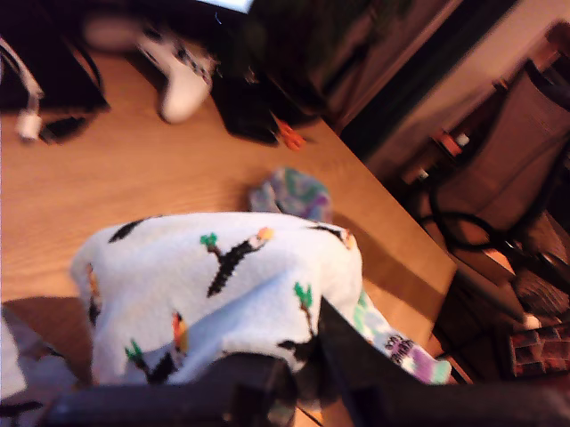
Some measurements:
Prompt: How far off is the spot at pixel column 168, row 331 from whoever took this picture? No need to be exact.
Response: It's 4 inches away.

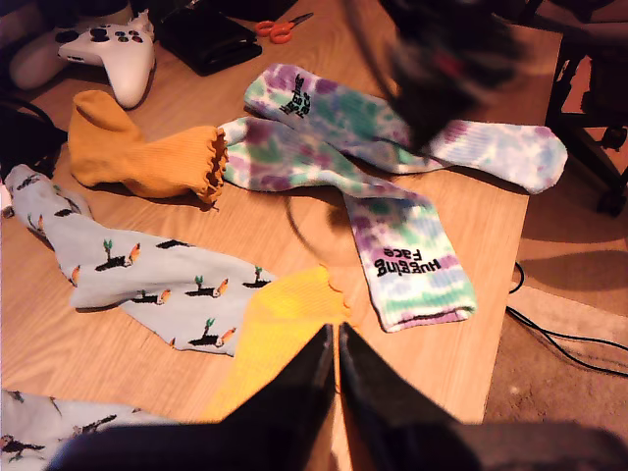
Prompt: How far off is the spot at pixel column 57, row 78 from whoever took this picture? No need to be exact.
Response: It's 20 inches away.

